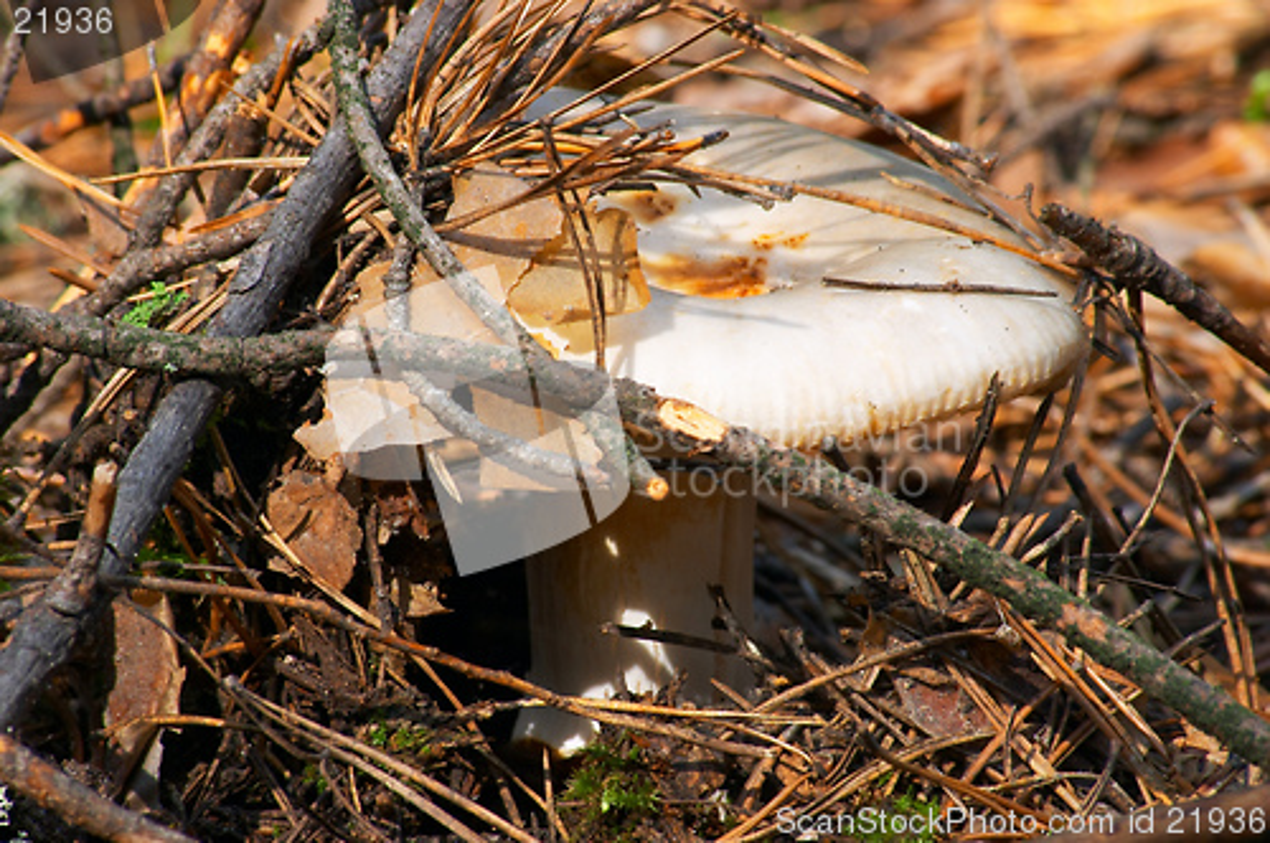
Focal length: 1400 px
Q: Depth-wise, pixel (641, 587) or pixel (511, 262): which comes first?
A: Pixel (511, 262).
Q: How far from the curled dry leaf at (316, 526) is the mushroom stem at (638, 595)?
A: Approx. 53 millimeters.
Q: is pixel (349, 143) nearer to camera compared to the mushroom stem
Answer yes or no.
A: Yes.
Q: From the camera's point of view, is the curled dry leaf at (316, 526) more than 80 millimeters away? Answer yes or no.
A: Yes.
